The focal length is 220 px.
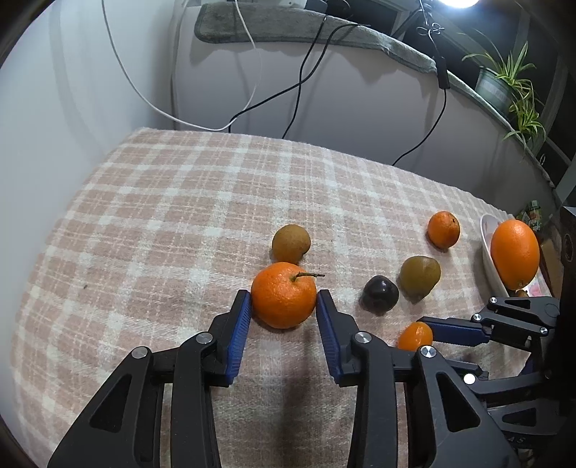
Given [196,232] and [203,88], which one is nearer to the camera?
[196,232]

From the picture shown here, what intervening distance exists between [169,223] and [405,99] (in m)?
0.45

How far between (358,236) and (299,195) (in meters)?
0.06

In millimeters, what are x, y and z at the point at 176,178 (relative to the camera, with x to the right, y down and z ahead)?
(-99, -56, 182)

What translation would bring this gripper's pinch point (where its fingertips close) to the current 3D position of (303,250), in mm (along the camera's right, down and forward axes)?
(13, -27, 12)

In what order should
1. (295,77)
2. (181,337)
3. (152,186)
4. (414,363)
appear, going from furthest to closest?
(295,77)
(152,186)
(181,337)
(414,363)

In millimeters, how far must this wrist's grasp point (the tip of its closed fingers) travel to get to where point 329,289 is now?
33

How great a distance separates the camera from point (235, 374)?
0.231 ft

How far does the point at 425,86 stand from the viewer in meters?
0.28

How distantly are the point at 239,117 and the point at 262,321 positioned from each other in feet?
1.26

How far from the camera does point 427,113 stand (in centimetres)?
33.0

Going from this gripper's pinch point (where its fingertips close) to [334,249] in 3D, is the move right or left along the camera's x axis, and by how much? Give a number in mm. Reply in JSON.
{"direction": "right", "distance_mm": 38}

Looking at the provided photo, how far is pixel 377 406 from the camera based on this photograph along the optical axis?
4.4 centimetres

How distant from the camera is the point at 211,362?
0.07 m

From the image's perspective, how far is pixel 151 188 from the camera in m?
0.17

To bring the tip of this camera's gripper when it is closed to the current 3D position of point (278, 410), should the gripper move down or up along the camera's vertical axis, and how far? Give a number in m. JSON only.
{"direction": "down", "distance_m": 0.053}

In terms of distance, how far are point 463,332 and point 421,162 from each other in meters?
0.46

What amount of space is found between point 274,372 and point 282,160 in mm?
195

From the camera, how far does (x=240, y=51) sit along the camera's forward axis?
0.27m

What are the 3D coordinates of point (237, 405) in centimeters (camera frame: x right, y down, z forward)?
(-2.3, 8.4, 8.7)

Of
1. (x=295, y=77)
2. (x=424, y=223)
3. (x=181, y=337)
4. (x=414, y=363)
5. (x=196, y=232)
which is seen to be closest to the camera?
(x=414, y=363)

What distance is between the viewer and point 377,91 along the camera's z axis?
0.32 metres

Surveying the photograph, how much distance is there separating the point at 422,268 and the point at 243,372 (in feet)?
0.45

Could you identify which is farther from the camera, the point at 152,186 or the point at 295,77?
the point at 295,77

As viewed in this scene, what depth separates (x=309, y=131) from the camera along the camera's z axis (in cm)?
39.8

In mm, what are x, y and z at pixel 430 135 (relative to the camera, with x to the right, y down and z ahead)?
(324, -229, 369)

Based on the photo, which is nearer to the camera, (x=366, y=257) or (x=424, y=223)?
(x=366, y=257)
